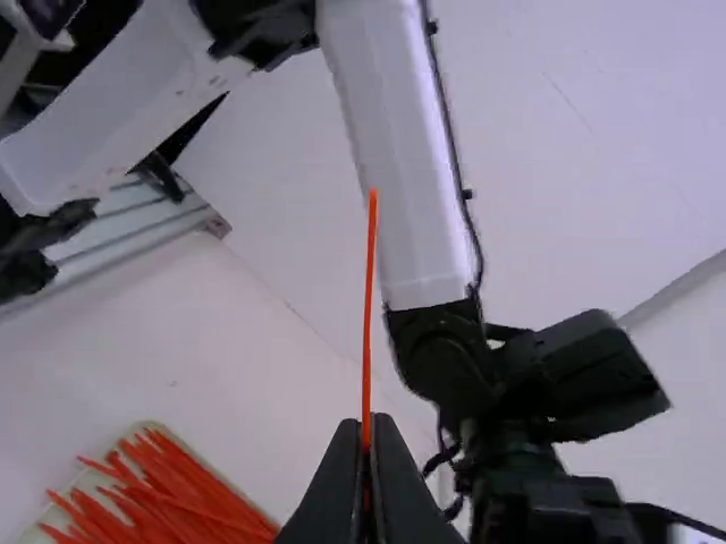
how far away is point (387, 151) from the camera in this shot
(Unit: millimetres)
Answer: Around 247 mm.
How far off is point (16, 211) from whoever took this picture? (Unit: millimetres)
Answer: It's roughly 308 mm from the lens.
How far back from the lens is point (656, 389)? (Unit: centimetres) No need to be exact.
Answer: Depth: 25 cm.
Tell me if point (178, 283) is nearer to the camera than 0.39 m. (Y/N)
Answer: N
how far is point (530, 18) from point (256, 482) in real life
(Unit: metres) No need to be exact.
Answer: Close to 0.76 m.
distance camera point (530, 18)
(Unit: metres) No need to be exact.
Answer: Close to 0.67 m.
